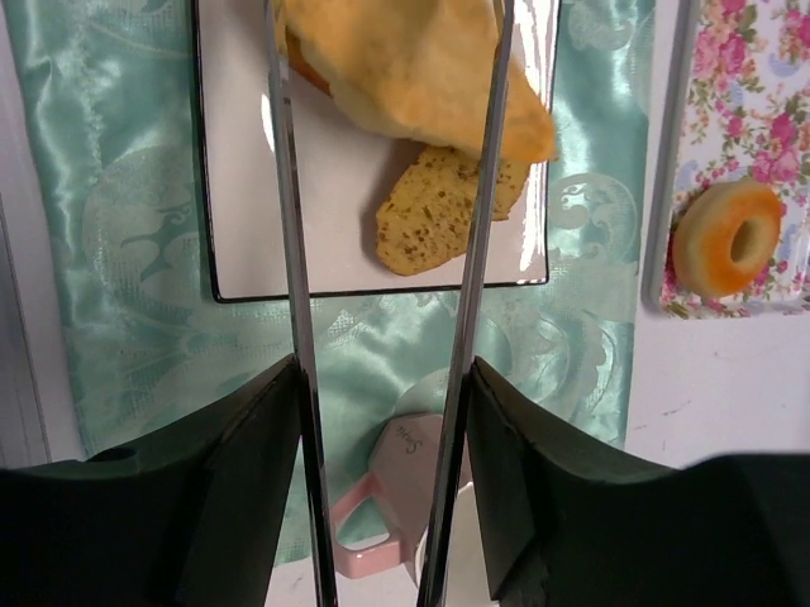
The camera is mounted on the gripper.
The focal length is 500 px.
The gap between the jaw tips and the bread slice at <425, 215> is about 155 mm.
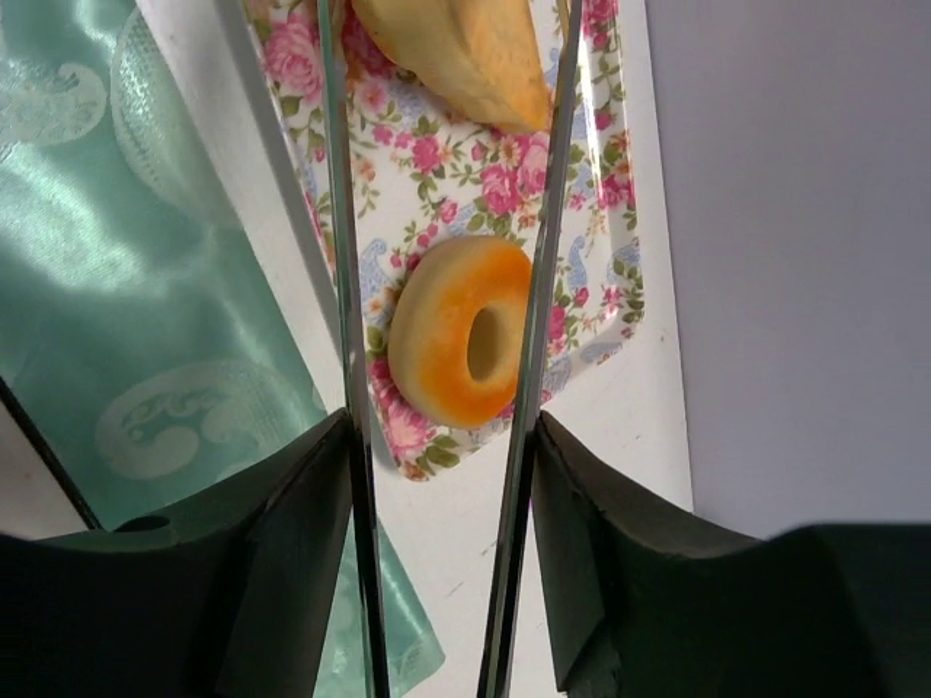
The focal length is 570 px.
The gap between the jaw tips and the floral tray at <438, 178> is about 169 mm.
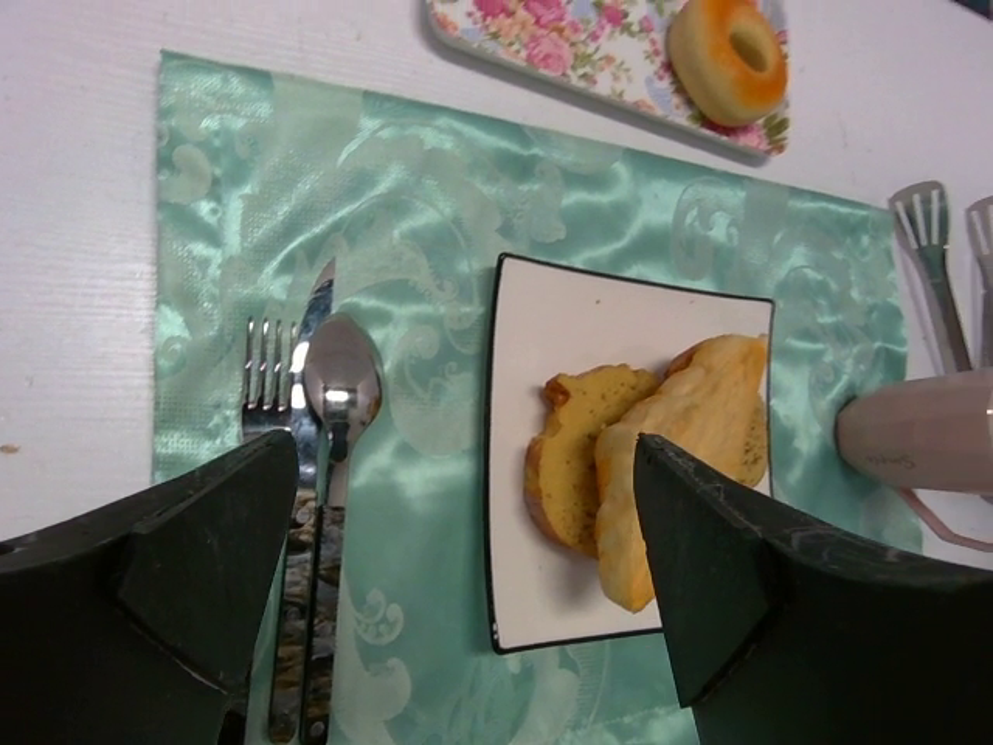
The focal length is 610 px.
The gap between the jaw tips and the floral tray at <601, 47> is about 367 mm.
